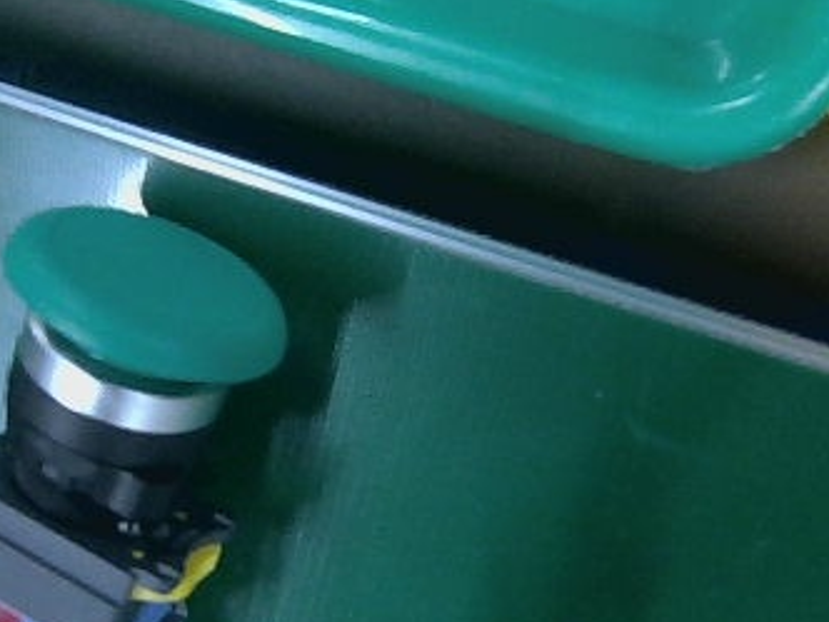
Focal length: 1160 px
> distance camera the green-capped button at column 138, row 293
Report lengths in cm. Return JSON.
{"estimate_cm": 15.2}
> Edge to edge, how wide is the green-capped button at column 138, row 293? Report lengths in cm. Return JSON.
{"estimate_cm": 3.8}
